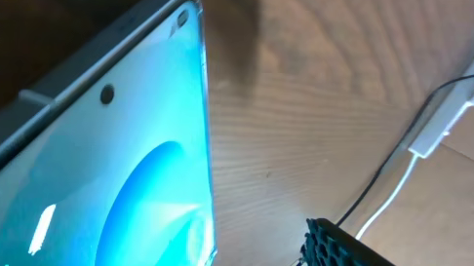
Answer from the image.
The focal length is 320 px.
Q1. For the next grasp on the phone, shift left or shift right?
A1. left

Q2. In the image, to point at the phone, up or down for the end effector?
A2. up

